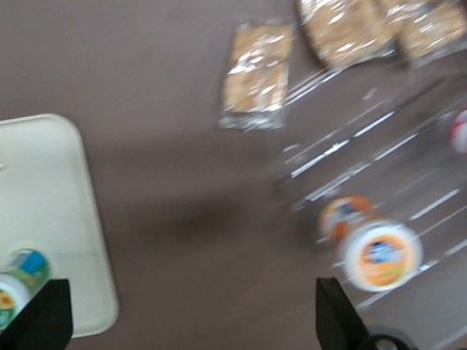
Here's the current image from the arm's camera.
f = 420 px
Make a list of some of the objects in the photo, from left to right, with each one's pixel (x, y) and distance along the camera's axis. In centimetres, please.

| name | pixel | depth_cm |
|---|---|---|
| packaged sandwich | [255, 86] | 42.1 |
| orange labeled bottle | [376, 253] | 31.6 |

